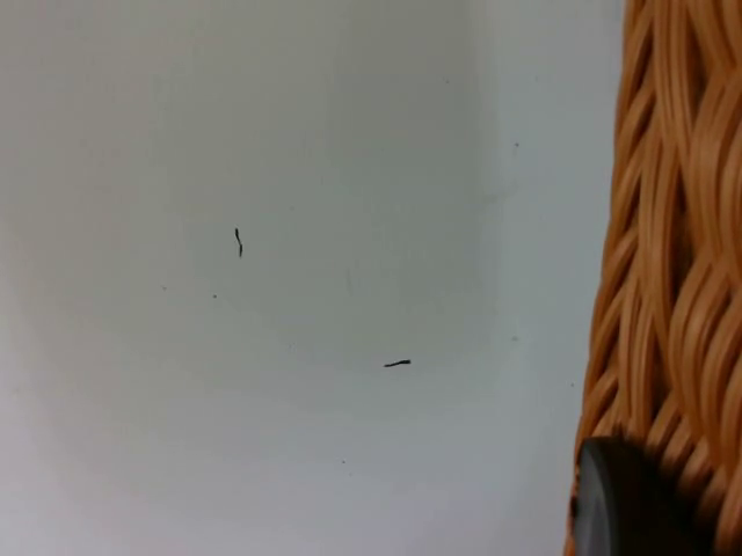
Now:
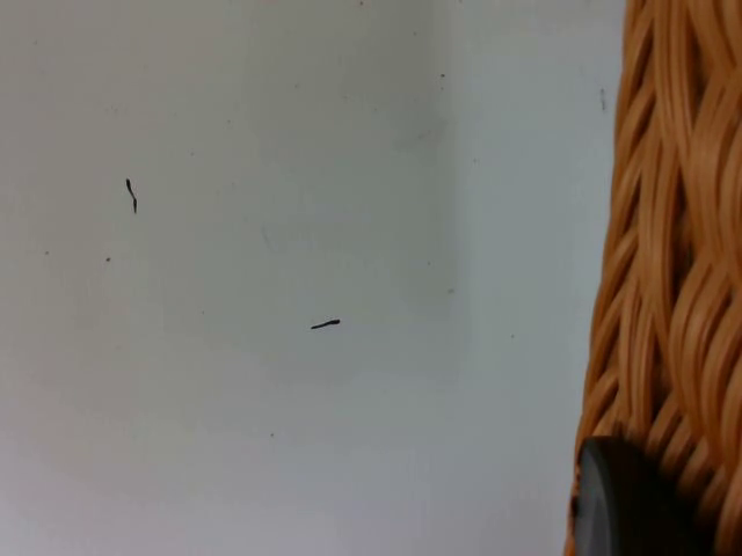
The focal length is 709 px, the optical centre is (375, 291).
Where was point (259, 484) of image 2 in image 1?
[329, 506]
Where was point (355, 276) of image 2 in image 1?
[426, 321]
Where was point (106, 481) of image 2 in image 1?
[197, 492]
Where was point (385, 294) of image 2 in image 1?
[452, 339]
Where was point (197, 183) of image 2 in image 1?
[293, 234]
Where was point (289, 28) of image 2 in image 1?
[380, 103]
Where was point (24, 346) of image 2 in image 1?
[140, 369]
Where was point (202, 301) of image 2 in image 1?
[290, 337]
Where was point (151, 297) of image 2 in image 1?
[247, 331]
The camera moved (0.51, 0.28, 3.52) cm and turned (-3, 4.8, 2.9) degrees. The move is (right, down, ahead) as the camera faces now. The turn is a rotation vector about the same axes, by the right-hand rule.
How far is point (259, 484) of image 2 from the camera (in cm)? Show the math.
Match in image 1: (329, 506)
Lens distortion: small
With the camera's turn undone = (329, 506) rotated by (3, -4.8, -2.9) degrees = (280, 471)
Shift in x = 280 - 259 = 21 px
Pixels from centre = 280 - 375 = -95 px
Depth = (focal length * move right - pixels from centre * move ahead) / shift = (709 * 0.51 - (-95) * 3.52) / 21 = (361.59 - (-334.4)) / 21 = 695.99 / 21 = 33.1 cm
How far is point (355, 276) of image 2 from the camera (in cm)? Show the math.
Match in image 1: (426, 321)
Lens distortion: small
With the camera's turn undone = (426, 321) rotated by (3, -4.8, -2.9) degrees = (367, 283)
Shift in x = 367 - 355 = 12 px
Pixels from centre = 367 - 375 = -8 px
Depth = (focal length * move right - pixels from centre * move ahead) / shift = (709 * 0.51 - (-8) * 3.52) / 12 = (361.59 - (-28.16)) / 12 = 389.75 / 12 = 32.5 cm
